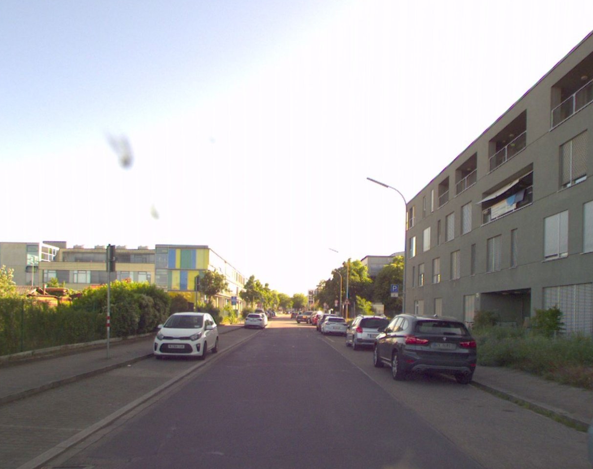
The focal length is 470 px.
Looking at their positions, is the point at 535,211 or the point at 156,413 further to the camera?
the point at 535,211

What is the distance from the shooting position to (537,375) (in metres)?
11.6

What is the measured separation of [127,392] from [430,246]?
44447 mm

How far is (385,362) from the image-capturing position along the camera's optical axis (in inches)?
492

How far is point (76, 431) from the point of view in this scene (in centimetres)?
575

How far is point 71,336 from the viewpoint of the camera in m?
14.3

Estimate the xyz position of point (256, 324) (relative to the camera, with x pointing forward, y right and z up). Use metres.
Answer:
(42.74, -3.78, -8.31)

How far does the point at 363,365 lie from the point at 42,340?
9.38 m

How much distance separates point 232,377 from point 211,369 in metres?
1.67

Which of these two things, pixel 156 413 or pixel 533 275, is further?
pixel 533 275

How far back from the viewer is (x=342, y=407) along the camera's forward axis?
7491 millimetres

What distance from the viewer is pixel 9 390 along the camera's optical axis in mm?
7669

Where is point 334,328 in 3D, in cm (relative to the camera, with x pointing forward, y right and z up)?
(3403, 272, -688)

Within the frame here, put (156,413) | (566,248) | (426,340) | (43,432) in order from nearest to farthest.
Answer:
(43,432), (156,413), (426,340), (566,248)

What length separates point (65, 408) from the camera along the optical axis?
7065 millimetres

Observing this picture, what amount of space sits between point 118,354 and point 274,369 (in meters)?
5.25

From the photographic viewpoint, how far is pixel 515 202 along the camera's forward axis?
3163cm

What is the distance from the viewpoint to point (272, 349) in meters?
19.3

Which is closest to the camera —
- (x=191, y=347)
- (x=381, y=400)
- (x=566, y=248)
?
(x=381, y=400)

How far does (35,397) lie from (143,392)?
184 cm

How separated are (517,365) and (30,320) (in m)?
13.3

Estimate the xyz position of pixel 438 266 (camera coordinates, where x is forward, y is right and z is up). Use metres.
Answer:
(47.31, 13.90, -3.35)

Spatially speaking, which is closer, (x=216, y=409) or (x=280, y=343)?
(x=216, y=409)
